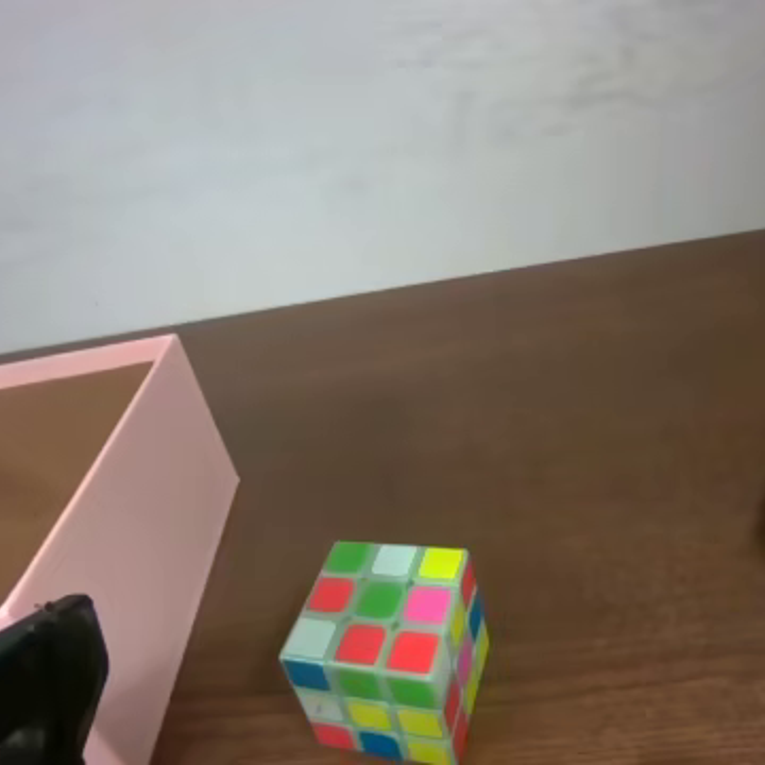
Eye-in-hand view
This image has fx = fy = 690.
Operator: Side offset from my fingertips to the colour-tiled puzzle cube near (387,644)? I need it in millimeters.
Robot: Left by 17 millimetres.
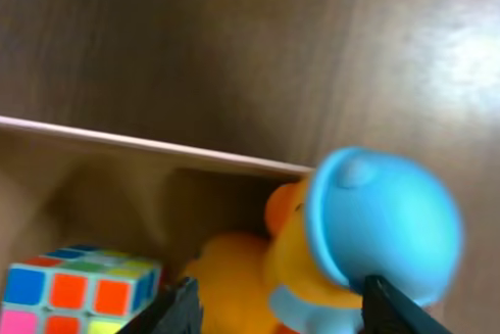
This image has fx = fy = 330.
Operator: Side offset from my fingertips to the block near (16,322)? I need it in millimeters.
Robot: Left by 120 millimetres.
